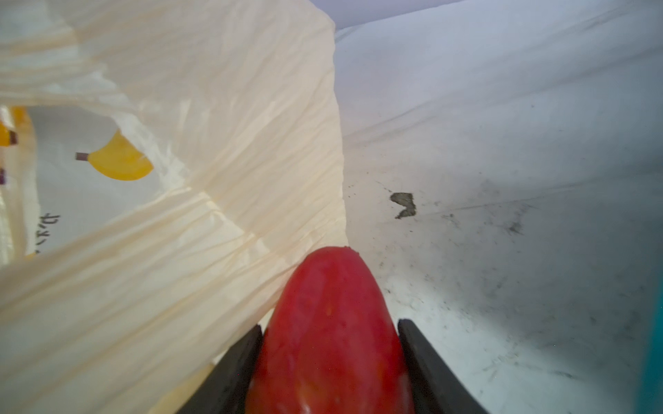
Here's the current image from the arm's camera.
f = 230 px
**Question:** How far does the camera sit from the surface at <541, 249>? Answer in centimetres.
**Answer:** 16.5 centimetres

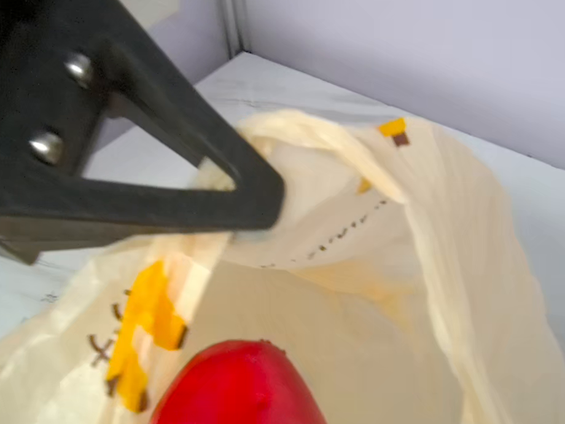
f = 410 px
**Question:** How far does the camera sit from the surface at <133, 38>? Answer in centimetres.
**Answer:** 10.7 centimetres

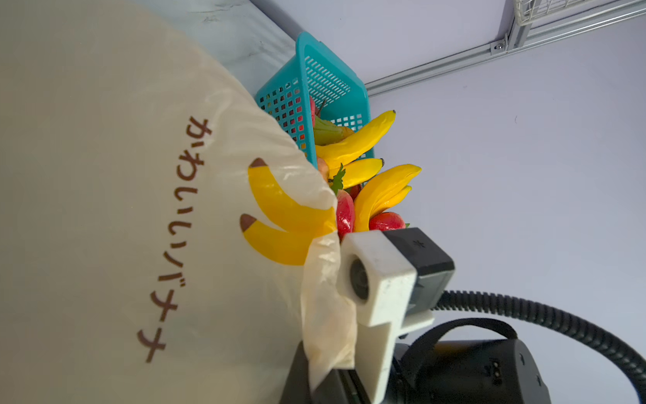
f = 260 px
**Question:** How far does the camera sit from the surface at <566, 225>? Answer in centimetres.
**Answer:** 60.2 centimetres

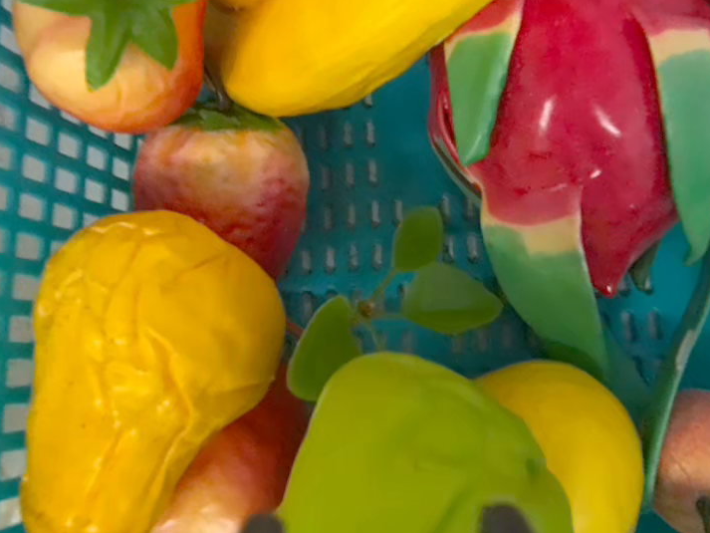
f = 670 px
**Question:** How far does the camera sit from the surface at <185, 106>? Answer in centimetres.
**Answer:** 19.5 centimetres

